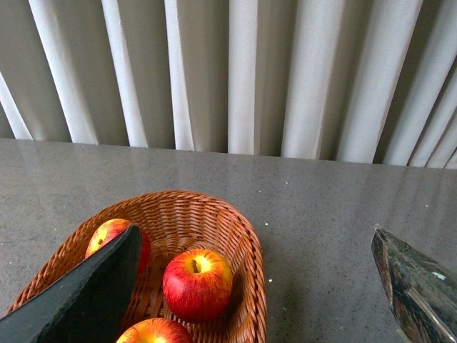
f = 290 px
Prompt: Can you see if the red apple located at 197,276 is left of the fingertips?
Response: Yep.

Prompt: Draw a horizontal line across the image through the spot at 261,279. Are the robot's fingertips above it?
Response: Yep.

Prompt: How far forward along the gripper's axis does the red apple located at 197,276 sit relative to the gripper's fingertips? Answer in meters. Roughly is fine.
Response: Projected onto the approach axis, the distance from the fingertips to the red apple located at 197,276 comes to 0.11 meters.

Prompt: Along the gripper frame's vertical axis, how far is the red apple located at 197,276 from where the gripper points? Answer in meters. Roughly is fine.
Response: The gripper's vertical error to the red apple located at 197,276, expressed in its own frame, is 0.16 meters down.

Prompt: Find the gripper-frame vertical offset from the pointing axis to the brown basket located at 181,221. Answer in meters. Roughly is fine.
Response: For the arm to point straight at the brown basket located at 181,221, its up/down shift in the tool frame is 0.21 meters down.

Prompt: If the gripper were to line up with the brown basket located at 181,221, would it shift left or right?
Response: The brown basket located at 181,221 is positioned to the gripper's left.

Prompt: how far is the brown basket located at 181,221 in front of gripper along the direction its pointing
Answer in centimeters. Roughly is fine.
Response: In the pointing direction, the distance still to close between the jaws and the brown basket located at 181,221 is 26 centimeters.

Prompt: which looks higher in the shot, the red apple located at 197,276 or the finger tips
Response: In the shot, the finger tips appear higher than the red apple located at 197,276.

